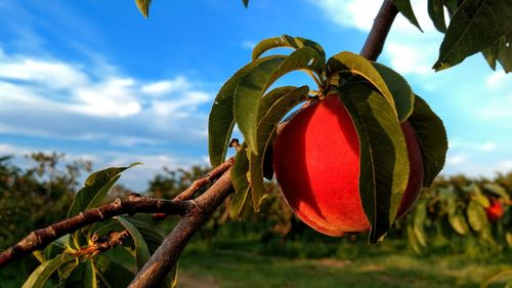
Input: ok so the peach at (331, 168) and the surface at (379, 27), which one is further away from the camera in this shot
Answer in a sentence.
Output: The surface at (379, 27) is more distant.
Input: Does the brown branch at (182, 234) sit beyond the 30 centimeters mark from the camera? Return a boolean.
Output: True
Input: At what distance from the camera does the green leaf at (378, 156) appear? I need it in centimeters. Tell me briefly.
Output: Around 40.0 centimeters.
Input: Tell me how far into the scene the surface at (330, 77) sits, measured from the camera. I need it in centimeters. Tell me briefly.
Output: Looks like 44.5 centimeters.
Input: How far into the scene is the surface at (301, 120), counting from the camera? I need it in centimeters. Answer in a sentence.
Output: The depth is 44.4 centimeters.
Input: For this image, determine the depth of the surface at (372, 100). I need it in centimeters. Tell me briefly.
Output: 40.3 centimeters or so.
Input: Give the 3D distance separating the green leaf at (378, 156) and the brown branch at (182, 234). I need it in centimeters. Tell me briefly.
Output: Looks like 10.0 centimeters.
